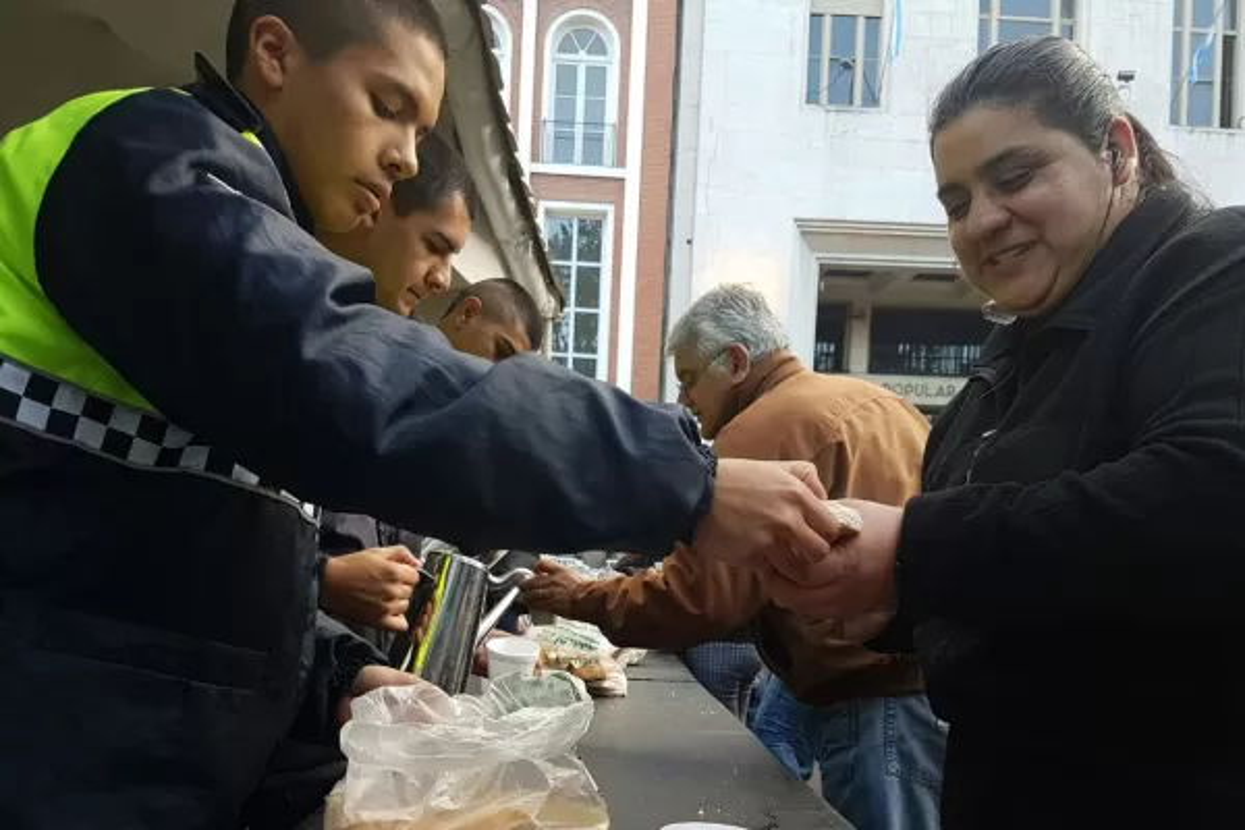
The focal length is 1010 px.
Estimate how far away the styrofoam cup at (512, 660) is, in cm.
219.5
